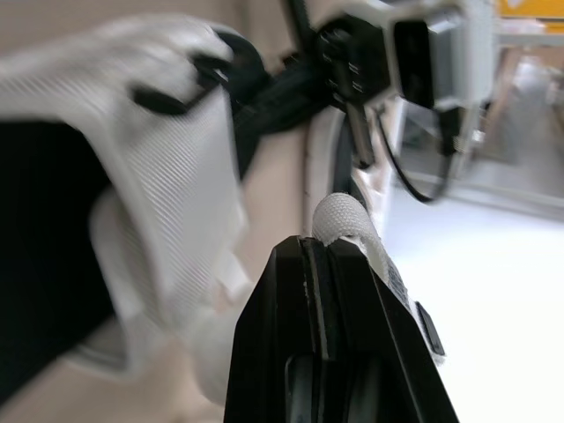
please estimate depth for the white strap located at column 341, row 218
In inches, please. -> 3.9
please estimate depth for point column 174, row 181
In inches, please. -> 4.6
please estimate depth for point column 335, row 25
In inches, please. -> 7.6
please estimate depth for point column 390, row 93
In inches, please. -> 7.6
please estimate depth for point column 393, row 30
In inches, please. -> 6.6
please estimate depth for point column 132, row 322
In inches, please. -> 4.9
